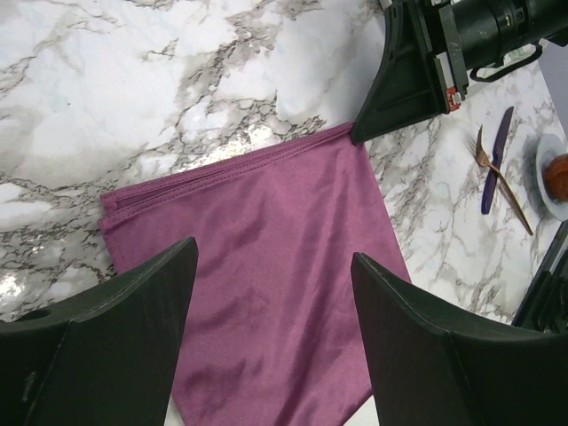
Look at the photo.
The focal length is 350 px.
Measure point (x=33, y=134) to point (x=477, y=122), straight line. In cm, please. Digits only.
52.4
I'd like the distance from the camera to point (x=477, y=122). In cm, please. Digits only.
49.6
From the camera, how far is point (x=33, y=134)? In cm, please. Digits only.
20.7
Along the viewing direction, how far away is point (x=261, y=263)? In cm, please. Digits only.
28.1
